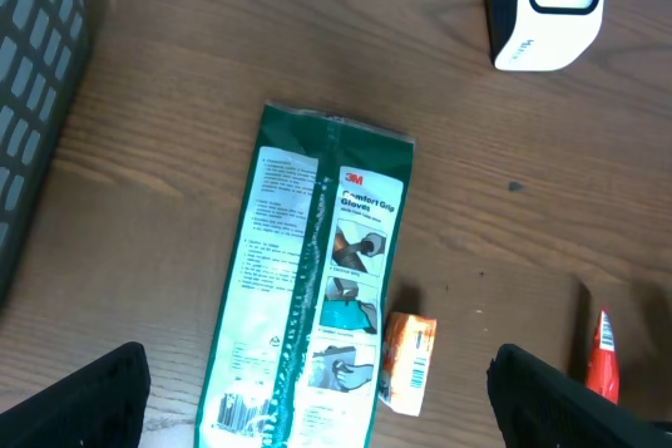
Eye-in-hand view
Aligning the claw with the green plastic glove packet at (290,389) in the gripper's frame takes 2.0 cm left and 17.9 cm down.
In the wrist camera image, pointing straight at the red packet at (602,372) requires the gripper to move down.
Distance from the claw tips to the barcode at (607,339) is estimated at 37.7 cm.
The left/right displacement of the red packet at (602,372) relative to the tool tip is 25.0 cm right.
Taken left-right from the claw, the small orange box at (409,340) is located 7.3 cm right.
The remaining forward travel before the fingers are even with the green plastic glove packet at (290,389) is 15.2 cm.
